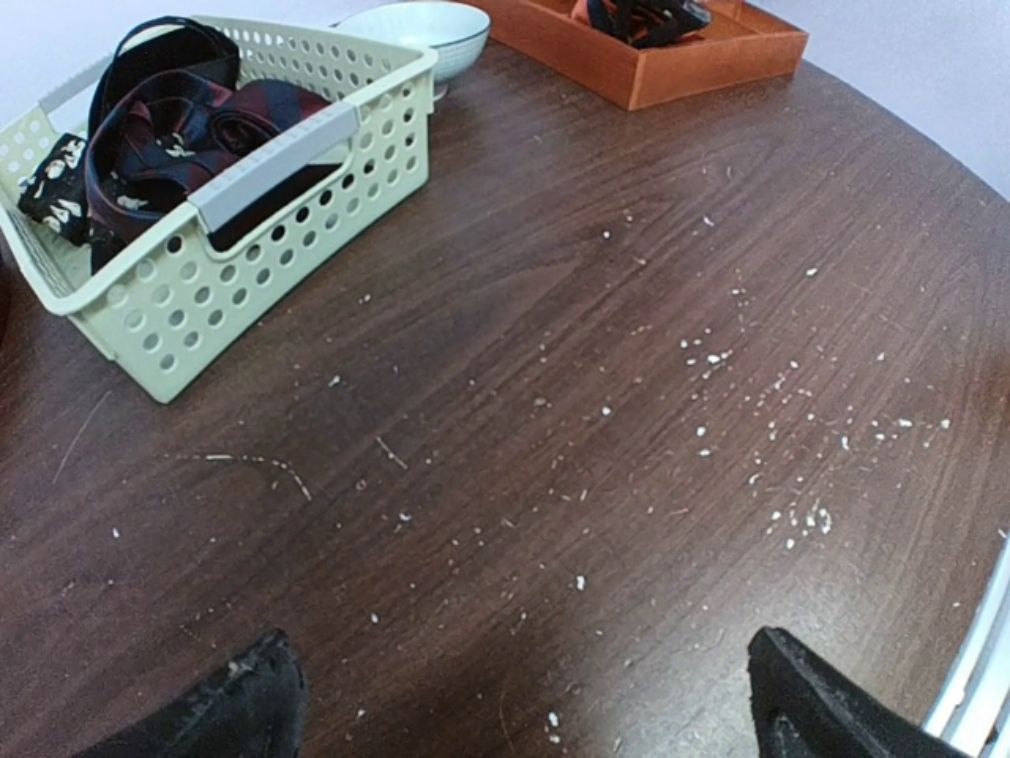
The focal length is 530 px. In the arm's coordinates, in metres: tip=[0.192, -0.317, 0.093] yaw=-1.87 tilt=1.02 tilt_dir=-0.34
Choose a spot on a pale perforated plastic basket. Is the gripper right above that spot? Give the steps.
Pale perforated plastic basket: at (174, 299)
Spot straight below the gripper: (510, 682)
Offset right in the picture: about -0.138 m
Offset up in the picture: about 0.122 m
Picture right, in the arm's axes = (cos(yaw), sin(yaw)) = (cos(-1.87), sin(-1.87)) = (-0.295, -0.956)
Picture up, in the arm's axes = (-sin(yaw), cos(yaw)) = (0.956, -0.295)
Move = offset right * picture right + offset up * picture up = -0.138 * (-0.295, -0.956) + 0.122 * (0.956, -0.295) = (0.157, 0.096) m
Target = tip + move = (0.192, -0.317) + (0.157, 0.096) = (0.349, -0.221) m
Length of the move = sqrt(0.157^2 + 0.096^2) = 0.184 m
Lined up (within 0.02 m)? 0.184 >= 0.02, so no
